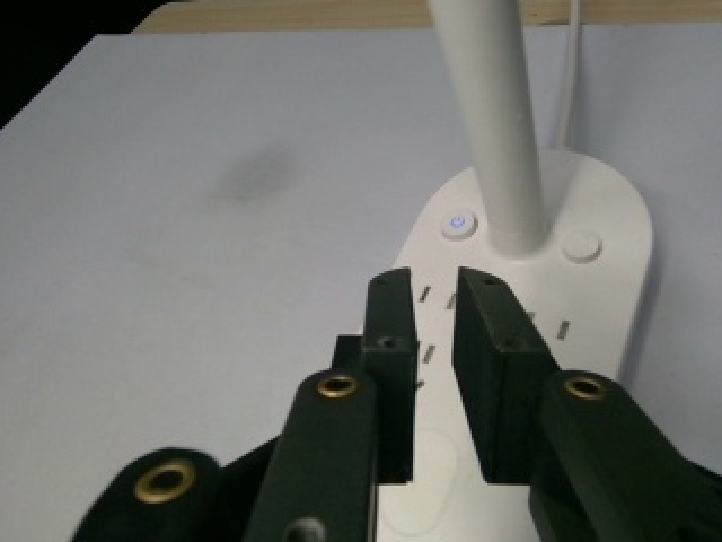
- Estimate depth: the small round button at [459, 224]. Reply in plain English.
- I'd estimate 0.212 m.
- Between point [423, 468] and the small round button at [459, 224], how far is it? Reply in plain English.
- I get 0.101 m.
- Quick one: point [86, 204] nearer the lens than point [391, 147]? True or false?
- false
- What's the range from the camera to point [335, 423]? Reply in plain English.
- About 0.062 m from the camera.
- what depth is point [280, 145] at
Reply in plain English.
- Depth: 0.346 m.
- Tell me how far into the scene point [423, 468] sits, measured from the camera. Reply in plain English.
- It's 0.164 m away.
